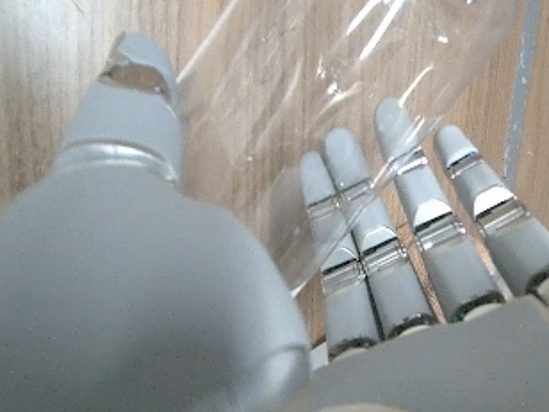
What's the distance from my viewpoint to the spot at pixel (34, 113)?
The picture puts the spot at pixel (34, 113) at a depth of 20.3 cm.

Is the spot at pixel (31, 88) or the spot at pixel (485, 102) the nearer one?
Checking the spot at pixel (31, 88) against the spot at pixel (485, 102), the one with less depth is the spot at pixel (31, 88).

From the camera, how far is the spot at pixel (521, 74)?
The spot at pixel (521, 74) has a depth from the camera of 31.1 cm.

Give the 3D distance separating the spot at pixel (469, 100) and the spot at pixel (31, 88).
The spot at pixel (31, 88) lies at a distance from the spot at pixel (469, 100) of about 27.4 cm.

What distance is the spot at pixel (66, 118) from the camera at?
Measured from the camera, the spot at pixel (66, 118) is 20.7 cm away.

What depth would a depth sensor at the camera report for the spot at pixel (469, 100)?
The spot at pixel (469, 100) lies at roughly 29.3 cm from the camera.

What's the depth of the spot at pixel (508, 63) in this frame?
From where the picture was taken, the spot at pixel (508, 63) is about 30.3 cm away.

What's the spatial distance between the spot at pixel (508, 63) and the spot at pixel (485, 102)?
The spot at pixel (508, 63) and the spot at pixel (485, 102) are 3.9 cm apart.

